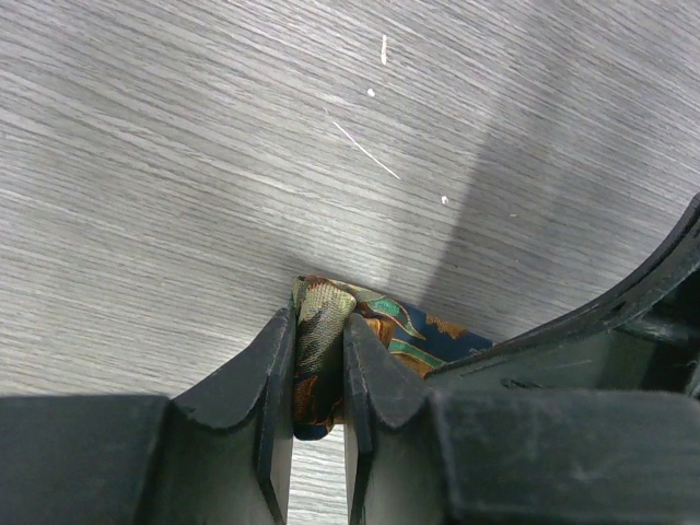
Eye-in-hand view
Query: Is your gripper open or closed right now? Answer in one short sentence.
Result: Your gripper is mostly closed, with the cloth pinched between its fingers.
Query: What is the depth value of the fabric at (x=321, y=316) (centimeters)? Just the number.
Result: 13.2
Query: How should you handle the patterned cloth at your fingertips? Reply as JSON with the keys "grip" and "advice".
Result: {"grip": "gentle but firm", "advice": "Lift it slowly and avoid snagging or tearing the material."}
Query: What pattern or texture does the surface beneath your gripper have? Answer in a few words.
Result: Grey wood-grain streaks
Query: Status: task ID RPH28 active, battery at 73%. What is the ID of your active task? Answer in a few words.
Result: RPH28
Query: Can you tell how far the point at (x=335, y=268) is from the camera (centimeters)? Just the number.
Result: 20.2
